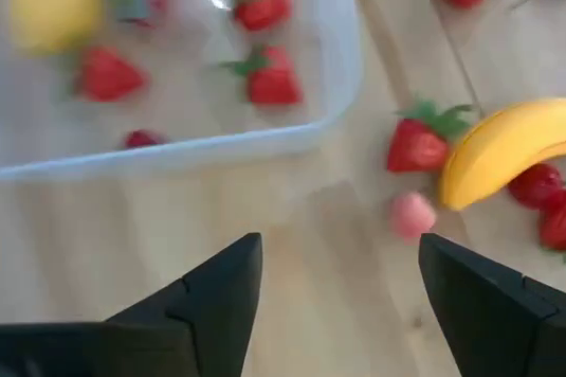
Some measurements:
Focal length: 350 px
Is moving up or moving down in the wrist cam view what aims the gripper at the red strawberry at (x=111, y=79)?
Answer: Move up in the image.
Is moving up or moving down in the wrist cam view what aims the gripper at the banana at (x=544, y=128)?
Answer: Move up in the image.
Tell me whether the jaws would still fall short of the red strawberry at (x=111, y=79) once pushed 0.06m along their axis.
Answer: yes
What is the lateral distance, with direction, from the gripper tips to the red strawberry at (x=111, y=79) in metres? Round it.
Answer: 0.13m left, roughly.
Side of the banana at (x=544, y=128) with respect to the end effector: left or right?
Answer: Confirmed: right.
Advance the TCP 0.1m along its approach direction: would it remain short of the banana at (x=544, y=128)?
Answer: no
